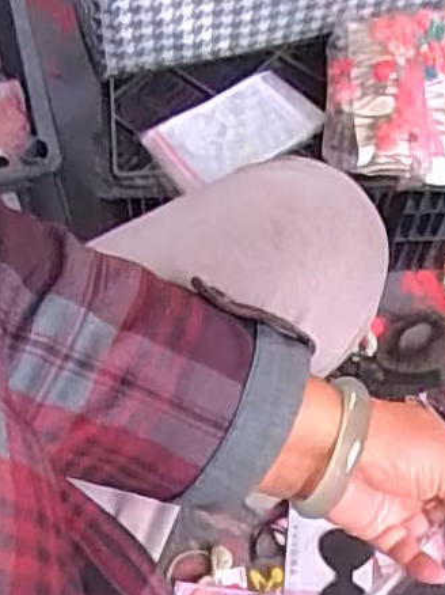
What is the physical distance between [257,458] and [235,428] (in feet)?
0.06

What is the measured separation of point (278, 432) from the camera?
39.4 cm

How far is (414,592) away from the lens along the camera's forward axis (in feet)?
1.48

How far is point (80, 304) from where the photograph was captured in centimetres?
37.6

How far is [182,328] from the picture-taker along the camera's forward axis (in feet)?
1.30

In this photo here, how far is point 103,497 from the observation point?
461 mm

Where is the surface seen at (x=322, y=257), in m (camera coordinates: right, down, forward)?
(0.055, -0.021, 0.463)

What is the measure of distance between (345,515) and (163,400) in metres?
0.12

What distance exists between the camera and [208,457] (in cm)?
39.4

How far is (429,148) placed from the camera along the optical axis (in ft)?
2.66

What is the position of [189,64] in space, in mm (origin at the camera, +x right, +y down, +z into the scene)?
(-35, -243, 897)

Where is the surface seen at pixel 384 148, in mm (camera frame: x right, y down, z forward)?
(150, -136, 783)

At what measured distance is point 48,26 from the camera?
1.33 metres

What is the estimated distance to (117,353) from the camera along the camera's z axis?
0.38 metres

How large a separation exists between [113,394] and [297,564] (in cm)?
49.3

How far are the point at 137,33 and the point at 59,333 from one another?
1.820 ft
